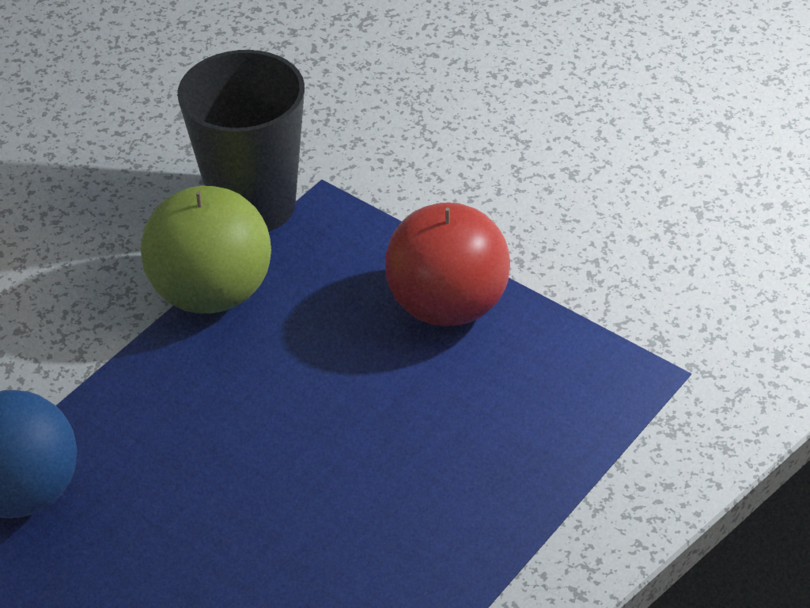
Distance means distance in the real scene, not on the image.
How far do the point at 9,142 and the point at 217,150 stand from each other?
19.3cm

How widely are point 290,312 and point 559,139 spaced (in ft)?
0.739

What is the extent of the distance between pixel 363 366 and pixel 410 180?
160 millimetres

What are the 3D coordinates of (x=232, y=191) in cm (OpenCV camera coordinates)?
(-10.2, -6.7, 104.5)

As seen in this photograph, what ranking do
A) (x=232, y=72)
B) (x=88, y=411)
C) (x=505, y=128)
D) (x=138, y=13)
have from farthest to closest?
(x=138, y=13) > (x=505, y=128) > (x=232, y=72) > (x=88, y=411)

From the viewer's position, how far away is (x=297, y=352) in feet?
3.311

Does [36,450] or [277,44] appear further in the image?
[277,44]

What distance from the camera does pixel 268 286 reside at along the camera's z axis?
3.431 ft

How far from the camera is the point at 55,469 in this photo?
0.900m

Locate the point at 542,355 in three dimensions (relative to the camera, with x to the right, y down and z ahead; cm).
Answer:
(7.8, 3.0, 100.4)

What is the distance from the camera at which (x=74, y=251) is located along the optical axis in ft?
3.513

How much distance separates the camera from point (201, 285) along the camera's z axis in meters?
0.988

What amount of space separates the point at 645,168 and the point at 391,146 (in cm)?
16.2

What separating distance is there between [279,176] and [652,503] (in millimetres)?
296

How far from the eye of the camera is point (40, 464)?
0.892 metres

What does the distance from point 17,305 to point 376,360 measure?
0.717 feet

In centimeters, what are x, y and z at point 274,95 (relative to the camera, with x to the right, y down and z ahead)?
(-7.9, -12.6, 106.5)

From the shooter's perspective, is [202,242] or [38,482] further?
[202,242]

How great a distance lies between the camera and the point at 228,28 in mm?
1220

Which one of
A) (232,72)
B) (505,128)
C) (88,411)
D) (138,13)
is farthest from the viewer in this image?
(138,13)

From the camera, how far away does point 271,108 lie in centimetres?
107.2

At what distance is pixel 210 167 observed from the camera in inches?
40.80
